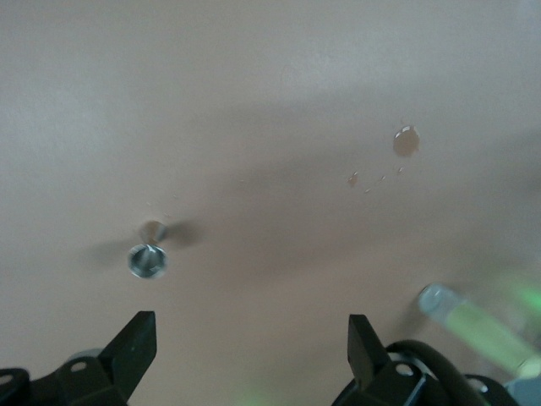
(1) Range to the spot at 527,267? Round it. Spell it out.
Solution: Eighty-four centimetres.
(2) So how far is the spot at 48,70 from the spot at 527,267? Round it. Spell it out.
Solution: One hundred nine centimetres.
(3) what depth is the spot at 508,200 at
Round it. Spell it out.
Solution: Seventy-six centimetres.
